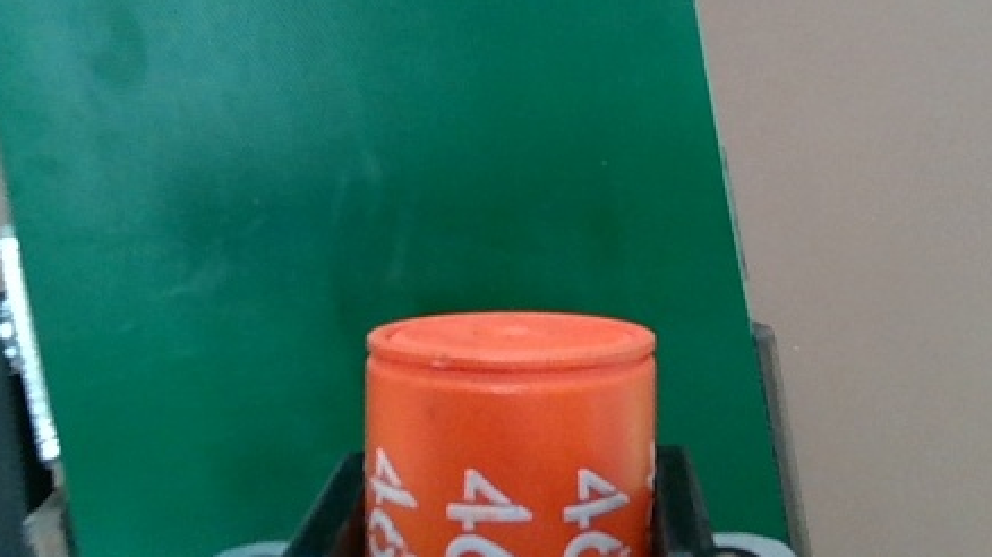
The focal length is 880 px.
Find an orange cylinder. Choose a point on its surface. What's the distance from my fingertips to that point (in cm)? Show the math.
Where the fingertips would meet: pixel (516, 495), depth: about 16.4 cm
Orange cylinder: pixel (510, 420), depth: about 11.9 cm
Forward = object depth - fingertip depth = 11.9 - 16.4 = -4.5 cm
Right of the fingertips: about 0.2 cm
Down from the fingertips: about -2.8 cm
Distance = sqrt(forward^2 + right^2 + down^2) = sqrt((-4.5)^2 + 0.2^2 + (-2.8)^2) = 5.3 cm
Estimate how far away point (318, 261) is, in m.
0.181
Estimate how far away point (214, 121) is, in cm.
17.6
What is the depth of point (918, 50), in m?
0.304
